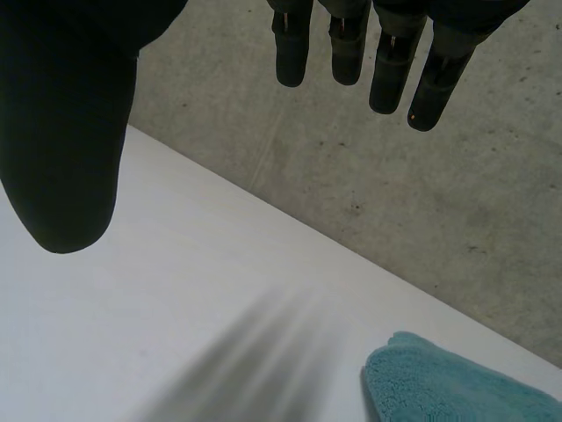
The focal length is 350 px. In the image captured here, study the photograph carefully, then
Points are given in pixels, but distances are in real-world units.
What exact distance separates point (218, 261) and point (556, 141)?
52.1 cm

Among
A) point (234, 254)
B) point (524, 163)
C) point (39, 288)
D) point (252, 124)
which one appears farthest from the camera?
point (252, 124)

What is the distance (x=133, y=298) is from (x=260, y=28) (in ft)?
1.822

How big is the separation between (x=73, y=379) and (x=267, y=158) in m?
0.529

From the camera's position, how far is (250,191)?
0.715m

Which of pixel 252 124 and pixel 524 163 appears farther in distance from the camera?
pixel 252 124

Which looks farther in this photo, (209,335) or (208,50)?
(208,50)

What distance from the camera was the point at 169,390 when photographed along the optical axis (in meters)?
0.232

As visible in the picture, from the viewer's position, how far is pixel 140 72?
0.770 meters

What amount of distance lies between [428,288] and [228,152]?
1.519 ft

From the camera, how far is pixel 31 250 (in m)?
0.300

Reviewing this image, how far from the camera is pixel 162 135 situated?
0.775 metres

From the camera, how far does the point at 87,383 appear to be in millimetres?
214

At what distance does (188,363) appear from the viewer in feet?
0.850

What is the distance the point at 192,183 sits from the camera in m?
0.623

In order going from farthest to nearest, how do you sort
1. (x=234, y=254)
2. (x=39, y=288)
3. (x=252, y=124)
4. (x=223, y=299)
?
(x=252, y=124) > (x=234, y=254) > (x=223, y=299) > (x=39, y=288)

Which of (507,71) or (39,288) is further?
(507,71)

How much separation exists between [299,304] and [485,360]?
283 millimetres

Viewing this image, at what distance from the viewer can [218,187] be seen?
2.146 ft

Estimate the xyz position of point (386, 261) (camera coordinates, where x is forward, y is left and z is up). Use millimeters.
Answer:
(633, -200, -98)

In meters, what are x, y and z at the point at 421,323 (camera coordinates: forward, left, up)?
(0.487, -0.203, -0.163)

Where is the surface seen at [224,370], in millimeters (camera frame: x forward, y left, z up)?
(267, 41, -126)

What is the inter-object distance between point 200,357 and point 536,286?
552mm
